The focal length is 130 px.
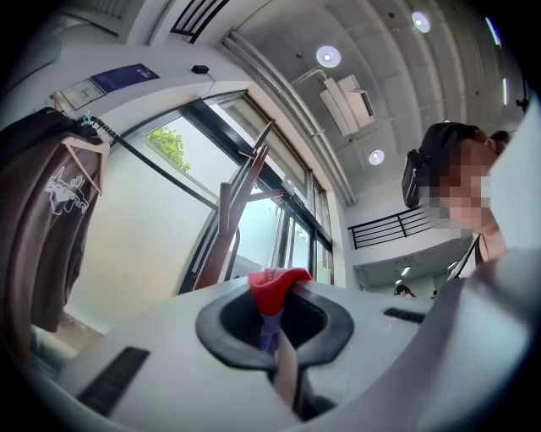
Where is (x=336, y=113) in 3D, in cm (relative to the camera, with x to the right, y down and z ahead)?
(181.8, -275.3, 268.1)

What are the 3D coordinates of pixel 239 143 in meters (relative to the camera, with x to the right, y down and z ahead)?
(-0.353, -0.834, 1.364)

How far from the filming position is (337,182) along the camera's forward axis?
405.3 cm

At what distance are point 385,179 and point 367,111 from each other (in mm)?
3136

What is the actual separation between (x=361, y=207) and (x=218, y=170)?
194.68 inches

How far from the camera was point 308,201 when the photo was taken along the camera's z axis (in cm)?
288.9

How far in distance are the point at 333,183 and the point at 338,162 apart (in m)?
0.77

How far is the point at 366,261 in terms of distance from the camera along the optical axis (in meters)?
3.09

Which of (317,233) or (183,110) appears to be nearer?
(183,110)

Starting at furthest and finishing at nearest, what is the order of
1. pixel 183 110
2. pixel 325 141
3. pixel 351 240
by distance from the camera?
pixel 351 240, pixel 325 141, pixel 183 110

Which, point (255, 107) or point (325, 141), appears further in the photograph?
point (325, 141)

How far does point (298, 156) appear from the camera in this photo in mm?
3354

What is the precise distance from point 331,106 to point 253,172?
12.809 feet

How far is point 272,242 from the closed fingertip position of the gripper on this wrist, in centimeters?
138.4

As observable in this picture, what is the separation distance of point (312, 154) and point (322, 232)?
2.14 metres

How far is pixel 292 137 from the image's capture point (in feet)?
9.65

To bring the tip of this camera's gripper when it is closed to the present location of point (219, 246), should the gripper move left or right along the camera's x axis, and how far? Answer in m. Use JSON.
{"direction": "left", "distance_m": 0.094}

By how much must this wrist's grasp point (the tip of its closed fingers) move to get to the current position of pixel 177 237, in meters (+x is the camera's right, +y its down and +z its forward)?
(-0.636, 0.103, 0.638)

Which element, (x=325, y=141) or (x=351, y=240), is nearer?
(x=325, y=141)

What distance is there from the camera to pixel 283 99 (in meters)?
2.40

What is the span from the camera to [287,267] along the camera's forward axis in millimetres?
1440

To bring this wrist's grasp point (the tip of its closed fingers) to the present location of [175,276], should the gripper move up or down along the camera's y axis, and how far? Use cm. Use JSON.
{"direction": "down", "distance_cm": 34.2}

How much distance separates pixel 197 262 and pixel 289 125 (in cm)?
330.9

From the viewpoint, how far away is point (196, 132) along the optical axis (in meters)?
1.10

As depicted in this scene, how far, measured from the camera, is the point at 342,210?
4.22 meters

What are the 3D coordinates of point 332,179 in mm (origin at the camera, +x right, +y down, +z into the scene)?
(2123, -1198, 3975)

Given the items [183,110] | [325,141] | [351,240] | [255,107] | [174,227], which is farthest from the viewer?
[351,240]
